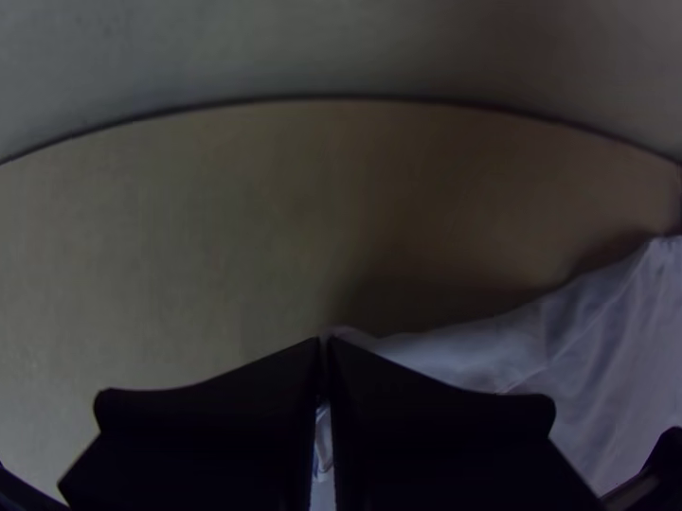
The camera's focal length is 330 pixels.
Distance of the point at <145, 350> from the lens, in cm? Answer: approx. 14.2 centimetres
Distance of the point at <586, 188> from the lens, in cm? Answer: approx. 19.8 centimetres
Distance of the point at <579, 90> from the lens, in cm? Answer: approx. 17.9 centimetres
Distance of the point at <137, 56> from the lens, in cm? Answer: approx. 13.2 centimetres
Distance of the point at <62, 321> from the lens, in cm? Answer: approx. 13.8 centimetres
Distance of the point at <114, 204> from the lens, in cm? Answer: approx. 15.6 centimetres
